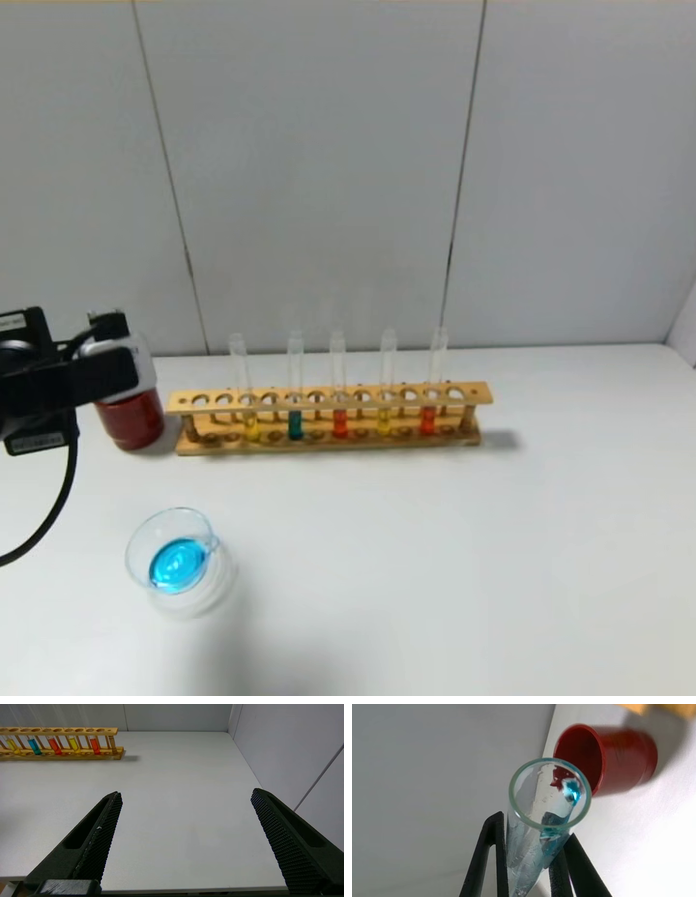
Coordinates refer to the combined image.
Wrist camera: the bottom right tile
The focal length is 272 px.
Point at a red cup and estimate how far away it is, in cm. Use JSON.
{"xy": [613, 759], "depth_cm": 26.3}
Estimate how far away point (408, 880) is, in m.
0.562
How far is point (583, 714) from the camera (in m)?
0.384
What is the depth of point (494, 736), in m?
0.435
